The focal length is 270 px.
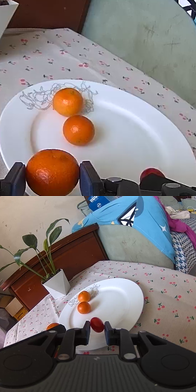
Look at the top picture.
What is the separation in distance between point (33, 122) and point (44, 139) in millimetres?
21

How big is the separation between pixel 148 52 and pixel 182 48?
7.1 centimetres

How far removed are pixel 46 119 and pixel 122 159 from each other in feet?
0.283

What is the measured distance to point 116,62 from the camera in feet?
1.469

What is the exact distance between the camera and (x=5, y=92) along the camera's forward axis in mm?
293

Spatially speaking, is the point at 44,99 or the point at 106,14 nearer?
the point at 44,99

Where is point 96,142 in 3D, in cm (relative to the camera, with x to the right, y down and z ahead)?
(-0.1, 4.4, 26.5)

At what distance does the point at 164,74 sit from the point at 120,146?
0.239 m

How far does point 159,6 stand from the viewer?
0.445 metres

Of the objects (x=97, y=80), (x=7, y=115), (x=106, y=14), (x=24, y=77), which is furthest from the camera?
(x=106, y=14)

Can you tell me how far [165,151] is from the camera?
0.917 ft

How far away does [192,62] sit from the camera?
42.6 centimetres

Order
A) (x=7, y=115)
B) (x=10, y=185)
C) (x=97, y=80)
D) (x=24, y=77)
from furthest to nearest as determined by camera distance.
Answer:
1. (x=97, y=80)
2. (x=24, y=77)
3. (x=7, y=115)
4. (x=10, y=185)

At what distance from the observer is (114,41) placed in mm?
528

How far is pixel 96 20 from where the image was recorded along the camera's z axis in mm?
547

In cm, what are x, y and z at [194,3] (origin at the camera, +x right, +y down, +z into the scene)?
(16.1, -15.3, 39.9)

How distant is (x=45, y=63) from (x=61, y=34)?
12.8 cm

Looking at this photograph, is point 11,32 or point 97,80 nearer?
point 97,80

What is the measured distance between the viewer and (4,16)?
0.310m

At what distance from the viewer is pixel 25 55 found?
1.266 ft

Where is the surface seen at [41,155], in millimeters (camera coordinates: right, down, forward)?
(-31, 32, 143)

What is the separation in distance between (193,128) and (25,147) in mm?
231

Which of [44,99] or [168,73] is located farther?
[168,73]
